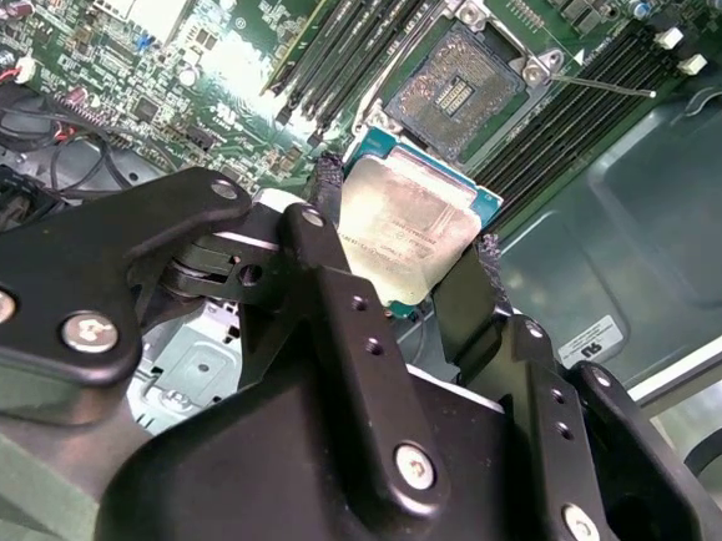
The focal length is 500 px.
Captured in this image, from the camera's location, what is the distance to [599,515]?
0.074 m

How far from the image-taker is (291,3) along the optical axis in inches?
9.58

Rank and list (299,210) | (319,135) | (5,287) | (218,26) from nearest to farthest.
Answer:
(5,287) → (299,210) → (218,26) → (319,135)

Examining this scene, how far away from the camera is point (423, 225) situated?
0.498ft

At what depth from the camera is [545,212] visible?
302 mm

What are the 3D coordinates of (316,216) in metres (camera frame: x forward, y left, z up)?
(0.117, 0.011, 0.013)

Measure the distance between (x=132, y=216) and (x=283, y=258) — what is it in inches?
1.31

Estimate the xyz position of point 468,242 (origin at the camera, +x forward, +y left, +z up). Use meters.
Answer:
(0.155, -0.034, 0.009)

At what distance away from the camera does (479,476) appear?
7.9 centimetres

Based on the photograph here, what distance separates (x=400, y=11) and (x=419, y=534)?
0.796ft

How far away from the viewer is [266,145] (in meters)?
0.289

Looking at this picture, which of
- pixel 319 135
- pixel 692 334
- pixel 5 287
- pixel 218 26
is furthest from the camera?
pixel 319 135

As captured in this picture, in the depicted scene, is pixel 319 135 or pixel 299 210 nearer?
pixel 299 210

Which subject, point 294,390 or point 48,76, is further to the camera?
point 48,76

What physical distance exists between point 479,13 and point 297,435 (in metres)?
0.239

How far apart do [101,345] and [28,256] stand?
0.061 ft

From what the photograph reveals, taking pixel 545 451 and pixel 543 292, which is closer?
pixel 545 451

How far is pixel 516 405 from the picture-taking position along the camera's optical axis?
9.7 centimetres

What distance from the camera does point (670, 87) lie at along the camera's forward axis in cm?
26.0

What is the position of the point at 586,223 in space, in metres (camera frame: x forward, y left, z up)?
(0.270, -0.123, 0.026)

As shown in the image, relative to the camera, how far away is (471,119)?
0.273 metres

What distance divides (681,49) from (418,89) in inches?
5.09

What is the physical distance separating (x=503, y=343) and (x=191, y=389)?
0.226m
